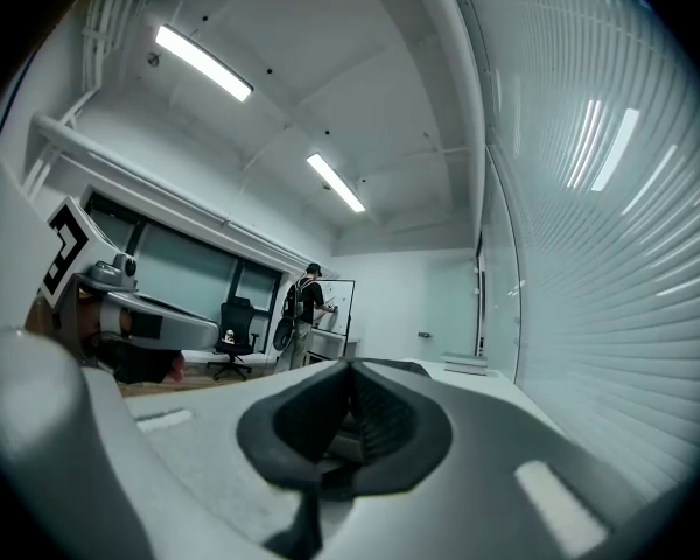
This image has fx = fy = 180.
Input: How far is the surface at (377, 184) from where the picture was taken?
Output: I'd say 296.0 centimeters.
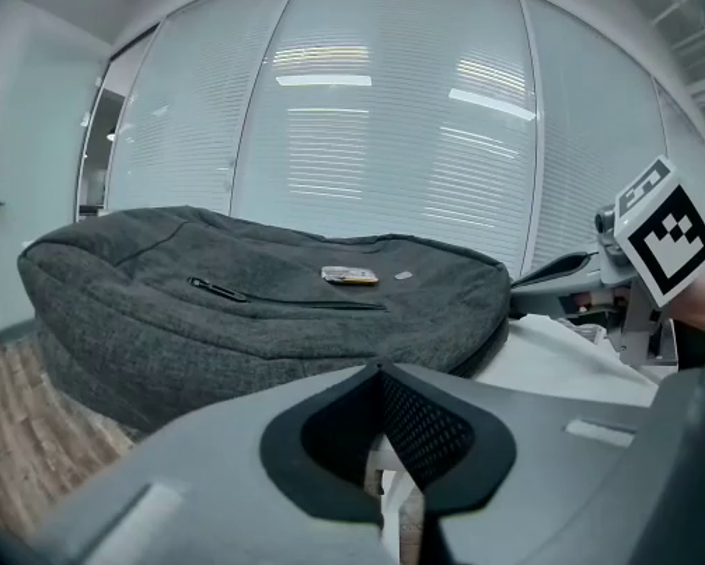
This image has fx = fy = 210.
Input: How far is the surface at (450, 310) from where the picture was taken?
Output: I'd say 17.2 centimeters.
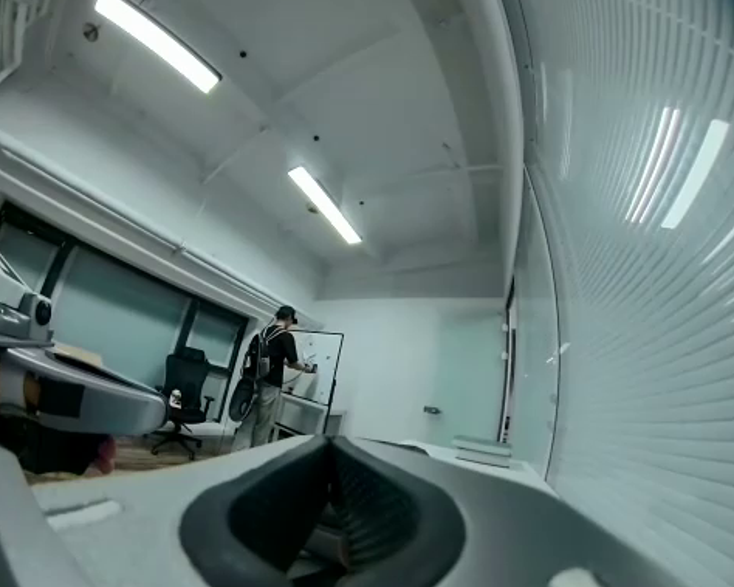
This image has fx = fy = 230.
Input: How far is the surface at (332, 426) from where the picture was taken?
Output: I'd say 299.8 centimeters.
